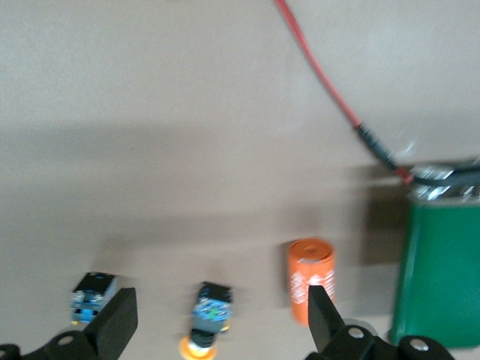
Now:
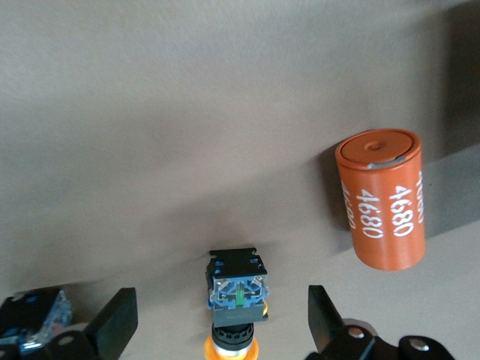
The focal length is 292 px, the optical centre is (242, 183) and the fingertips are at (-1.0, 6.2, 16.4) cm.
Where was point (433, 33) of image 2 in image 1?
[359, 197]
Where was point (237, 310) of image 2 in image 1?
[209, 321]
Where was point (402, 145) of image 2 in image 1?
[323, 253]
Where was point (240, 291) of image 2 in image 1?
[214, 310]
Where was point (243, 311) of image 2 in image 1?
[212, 323]
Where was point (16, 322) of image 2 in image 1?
[92, 287]
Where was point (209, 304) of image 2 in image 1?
[193, 312]
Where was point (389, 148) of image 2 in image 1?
[316, 253]
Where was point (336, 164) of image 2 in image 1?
[287, 253]
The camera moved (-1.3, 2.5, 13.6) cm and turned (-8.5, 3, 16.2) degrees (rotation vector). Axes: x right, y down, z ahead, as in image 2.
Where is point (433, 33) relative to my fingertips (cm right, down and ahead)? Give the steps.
Same point in image 1: (359, 197)
Lens distortion: small
Corrected for the turn = (359, 197) rotated by (8.5, -3, -16.2) degrees = (336, 123)
Shift in x = 336 - 433 = -97 px
Pixels from centre = 336 - 242 = 94 px
Depth = (focal length * move right - pixels from centre * move ahead) / shift = (292 * (-1.3) - 94 * 13.6) / (-97) = (-379.6 - 1278.4) / (-97) = -1658 / (-97) = 17.1 cm
Right of the camera ~ 11.3 cm
Down from the camera ~ -8.9 cm
From the fingertips = (right, down, depth) - fingertips = (11.3, -8.9, 17.1) - (-1.0, 6.2, 16.4) = (12.3, -15.1, 0.7) cm
Between the fingers? no
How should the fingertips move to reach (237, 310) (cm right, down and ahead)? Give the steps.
Same point in image 1: (209, 321)
Lens distortion: small
Corrected for the turn = (209, 321) rotated by (8.5, -3, -16.2) degrees = (228, 278)
Shift in y = 278 - 310 = -32 px
Pixels from centre = 278 - 183 = 95 px
Depth = (focal length * move down - pixels from centre * move ahead) / shift = (292 * 2.5 - 95 * 13.6) / (-32) = (730 - 1292) / (-32) = -562 / (-32) = 17.6 cm
Right of the camera = (x - centre x) * depth / focal length = (237 - 242) * 17.6 / 292 = -0.3 cm
Down from the camera = (y - centre y) * depth / focal length = (310 - 183) * 17.6 / 292 = 7.7 cm
From the fingertips = (right, down, depth) - fingertips = (-0.3, 7.7, 17.6) - (-1.0, 6.2, 16.4) = (0.7, 1.5, 1.2) cm
Between the fingers? maybe
